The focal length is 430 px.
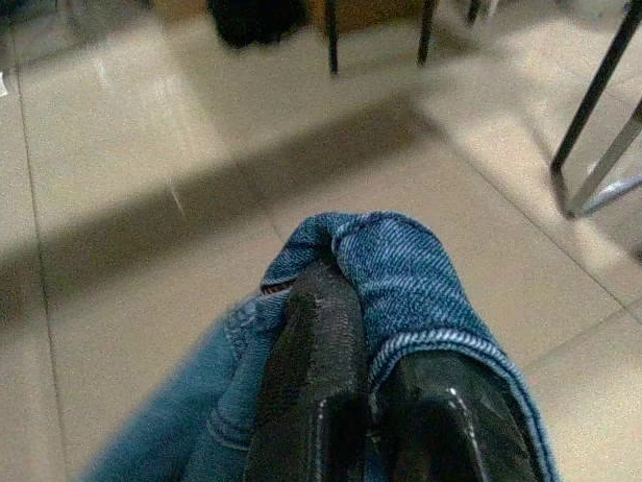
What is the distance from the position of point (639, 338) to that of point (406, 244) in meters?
0.942

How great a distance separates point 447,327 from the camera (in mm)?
63

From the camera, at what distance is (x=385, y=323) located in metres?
0.066

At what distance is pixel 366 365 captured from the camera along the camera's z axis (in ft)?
0.202

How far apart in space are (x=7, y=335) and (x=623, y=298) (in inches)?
50.77

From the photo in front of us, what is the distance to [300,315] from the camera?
2.76 inches

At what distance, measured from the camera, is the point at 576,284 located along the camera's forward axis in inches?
33.71

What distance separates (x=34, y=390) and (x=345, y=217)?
39.05 inches

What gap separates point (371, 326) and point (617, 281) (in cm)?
99.0

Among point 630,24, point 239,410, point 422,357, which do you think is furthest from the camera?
point 630,24

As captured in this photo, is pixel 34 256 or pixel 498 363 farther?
pixel 34 256

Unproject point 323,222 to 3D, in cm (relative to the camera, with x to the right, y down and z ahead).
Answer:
(0.1, -0.4, 10.3)

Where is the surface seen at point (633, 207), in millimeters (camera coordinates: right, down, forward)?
(710, -77, 936)

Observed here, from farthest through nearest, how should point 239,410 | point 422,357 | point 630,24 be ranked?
point 630,24, point 239,410, point 422,357

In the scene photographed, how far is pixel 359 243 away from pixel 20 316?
3.578 feet

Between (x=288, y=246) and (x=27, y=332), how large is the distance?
3.382ft

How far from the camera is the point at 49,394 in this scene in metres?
0.836

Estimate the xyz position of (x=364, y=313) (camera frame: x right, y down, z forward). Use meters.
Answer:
(0.007, 0.012, 0.071)

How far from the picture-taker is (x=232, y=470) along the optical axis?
0.088m

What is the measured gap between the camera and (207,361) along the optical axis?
10.6cm

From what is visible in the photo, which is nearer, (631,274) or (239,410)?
(239,410)

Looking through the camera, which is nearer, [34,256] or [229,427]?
[229,427]

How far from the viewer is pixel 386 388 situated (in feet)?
0.203
